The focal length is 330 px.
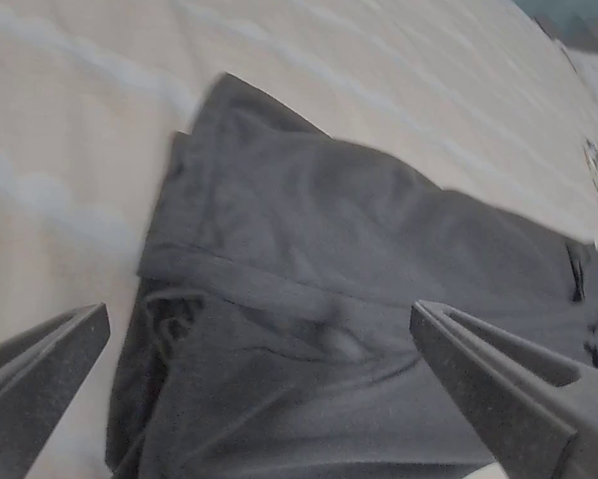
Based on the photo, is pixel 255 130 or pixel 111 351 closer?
pixel 111 351

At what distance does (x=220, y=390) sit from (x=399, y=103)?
0.784 feet

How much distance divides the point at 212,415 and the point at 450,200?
199 millimetres

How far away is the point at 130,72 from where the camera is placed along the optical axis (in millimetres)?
142

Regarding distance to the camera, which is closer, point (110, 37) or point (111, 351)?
point (111, 351)

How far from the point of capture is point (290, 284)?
0.15 m

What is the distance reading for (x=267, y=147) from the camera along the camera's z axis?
0.16 metres

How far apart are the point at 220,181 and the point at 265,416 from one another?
0.334ft

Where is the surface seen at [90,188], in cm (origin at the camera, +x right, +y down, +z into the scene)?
(-8.7, -1.8, 12.2)

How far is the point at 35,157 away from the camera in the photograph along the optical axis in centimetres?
11.1

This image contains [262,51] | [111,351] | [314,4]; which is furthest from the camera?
[314,4]

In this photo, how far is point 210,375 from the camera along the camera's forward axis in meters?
0.12

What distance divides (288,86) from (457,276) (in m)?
0.16

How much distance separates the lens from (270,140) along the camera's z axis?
166mm

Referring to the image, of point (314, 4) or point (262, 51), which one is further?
point (314, 4)

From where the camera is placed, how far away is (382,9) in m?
0.30

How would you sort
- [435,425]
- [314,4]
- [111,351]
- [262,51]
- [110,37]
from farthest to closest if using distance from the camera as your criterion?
[314,4] → [262,51] → [435,425] → [110,37] → [111,351]

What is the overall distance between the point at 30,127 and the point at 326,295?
0.510 ft

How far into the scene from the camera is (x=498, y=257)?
24.3 centimetres

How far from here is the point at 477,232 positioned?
0.776 ft

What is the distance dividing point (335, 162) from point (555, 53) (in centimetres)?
139.3

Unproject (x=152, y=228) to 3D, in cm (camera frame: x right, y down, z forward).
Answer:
(-6.1, -0.3, 13.1)

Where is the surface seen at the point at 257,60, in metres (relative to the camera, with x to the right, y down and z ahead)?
(-0.025, -0.112, 0.188)
